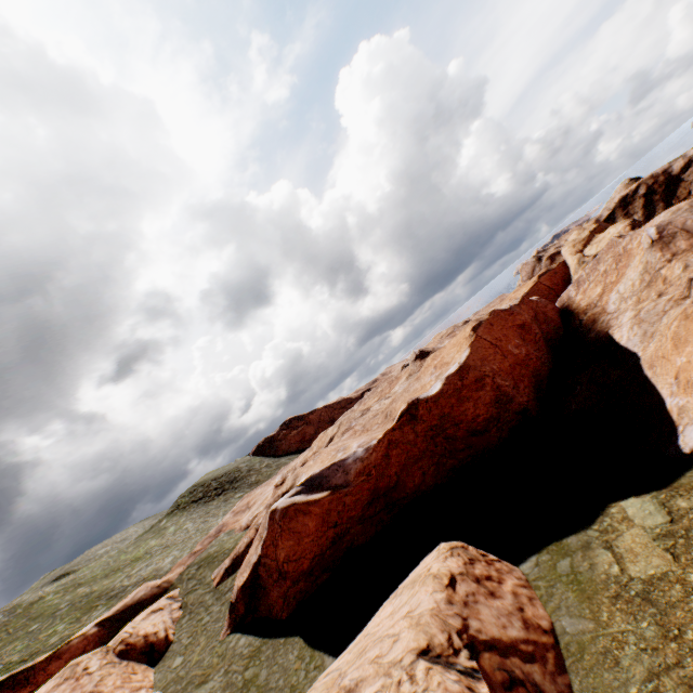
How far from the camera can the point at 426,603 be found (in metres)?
12.4

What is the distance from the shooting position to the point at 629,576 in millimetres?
12406

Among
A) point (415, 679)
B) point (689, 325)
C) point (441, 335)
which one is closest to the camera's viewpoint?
point (415, 679)

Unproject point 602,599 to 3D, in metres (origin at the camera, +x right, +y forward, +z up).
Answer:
(8.97, 12.13, -8.85)

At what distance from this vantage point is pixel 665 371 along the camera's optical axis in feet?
64.1

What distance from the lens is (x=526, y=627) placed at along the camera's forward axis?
11.8m

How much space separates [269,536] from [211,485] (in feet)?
143

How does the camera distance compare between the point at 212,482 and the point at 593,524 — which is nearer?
the point at 593,524

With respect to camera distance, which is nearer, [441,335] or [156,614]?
[156,614]

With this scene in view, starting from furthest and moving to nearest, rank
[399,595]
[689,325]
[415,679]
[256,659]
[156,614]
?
[156,614] → [689,325] → [256,659] → [399,595] → [415,679]

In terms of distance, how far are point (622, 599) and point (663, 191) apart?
6160cm

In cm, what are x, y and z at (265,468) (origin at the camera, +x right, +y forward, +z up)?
(-1374, 5903, -2075)

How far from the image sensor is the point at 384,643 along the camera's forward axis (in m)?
11.4

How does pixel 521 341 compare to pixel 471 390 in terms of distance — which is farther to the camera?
pixel 521 341

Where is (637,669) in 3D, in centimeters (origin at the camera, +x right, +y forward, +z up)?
(823, 981, -915)

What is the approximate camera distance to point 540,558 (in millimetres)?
15070

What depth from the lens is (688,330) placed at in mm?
19109

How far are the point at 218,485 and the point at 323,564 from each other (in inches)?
1670

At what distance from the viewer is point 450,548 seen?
51.9 ft

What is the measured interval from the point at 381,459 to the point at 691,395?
16.6 m

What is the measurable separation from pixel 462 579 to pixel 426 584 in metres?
1.47

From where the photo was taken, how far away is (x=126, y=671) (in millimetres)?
20250

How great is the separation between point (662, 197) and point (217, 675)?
73.1 meters
